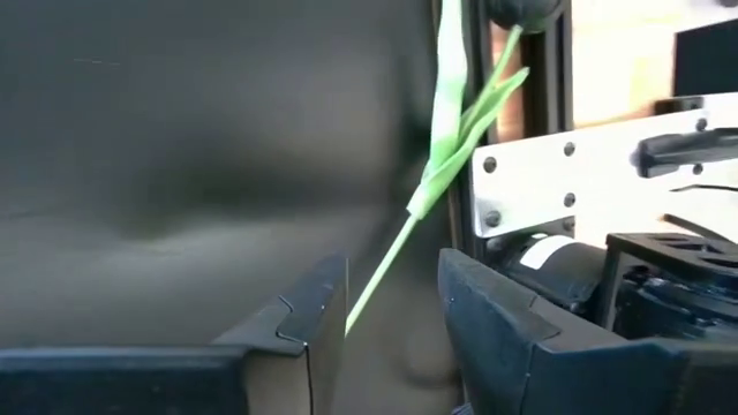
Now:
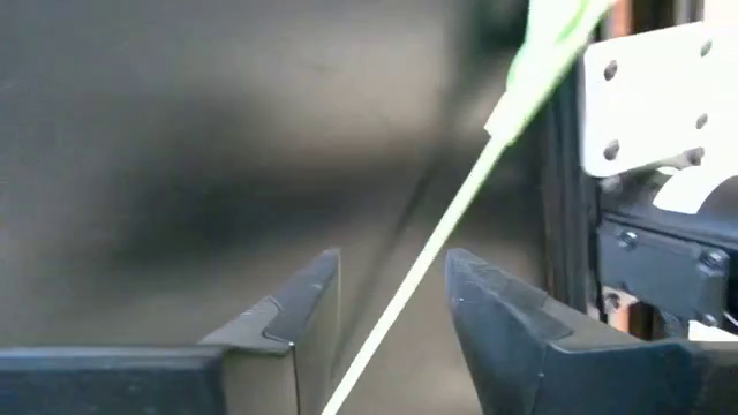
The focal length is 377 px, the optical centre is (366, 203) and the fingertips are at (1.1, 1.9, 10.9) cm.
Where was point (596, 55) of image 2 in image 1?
[481, 156]
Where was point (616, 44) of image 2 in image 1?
[497, 148]
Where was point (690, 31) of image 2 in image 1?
[557, 139]
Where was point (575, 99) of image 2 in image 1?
[468, 185]
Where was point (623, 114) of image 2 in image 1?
[505, 194]
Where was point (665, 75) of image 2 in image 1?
[537, 168]
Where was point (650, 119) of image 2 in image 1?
[526, 198]
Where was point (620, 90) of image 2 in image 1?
[502, 178]
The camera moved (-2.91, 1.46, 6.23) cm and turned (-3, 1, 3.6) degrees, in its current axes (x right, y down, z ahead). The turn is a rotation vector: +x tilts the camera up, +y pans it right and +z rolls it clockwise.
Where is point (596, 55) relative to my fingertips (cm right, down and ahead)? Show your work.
In image 1: (481, 156)
Lens distortion: small
With the camera's turn undone = (481, 156) rotated by (3, -1, -3.6) degrees = (471, 129)
Disparity in x = 471 - 596 = -125 px
Pixels from centre = 471 - 366 = 105 px
Depth = (focal length * move right - pixels from centre * move ahead) / disparity = (377 * (-2.91) - 105 * 6.23) / (-125) = (-1097.07 - 654.15) / (-125) = -1751.22 / (-125) = 14.0 cm
Right of the camera: about 8.7 cm
Down from the camera: about -5.6 cm
Offset = (right, down, depth) - fingertips = (8.7, -5.6, 14.0) - (1.1, 1.9, 10.9) = (7.6, -7.5, 3.1) cm
Is that point where the fingertips would close? no
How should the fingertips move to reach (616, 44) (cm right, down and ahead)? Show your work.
In image 1: (497, 148)
Lens distortion: small
With the camera's turn undone = (497, 148) rotated by (3, -1, -3.6) degrees = (487, 120)
Disparity in x = 487 - 616 = -129 px
Pixels from centre = 487 - 366 = 121 px
Depth = (focal length * move right - pixels from centre * move ahead) / disparity = (377 * (-2.91) - 121 * 6.23) / (-129) = (-1097.07 - 753.83) / (-129) = -1850.9 / (-129) = 14.3 cm
Right of the camera = (x - centre x) * depth / focal length = (616 - 366) * 14.3 / 377 = 9.5 cm
Down from the camera = (y - centre y) * depth / focal length = (44 - 203) * 14.3 / 377 = -6.0 cm
Offset = (right, down, depth) - fingertips = (9.5, -6.0, 14.3) - (1.1, 1.9, 10.9) = (8.4, -7.9, 3.4) cm
Is that point where the fingertips would close? no
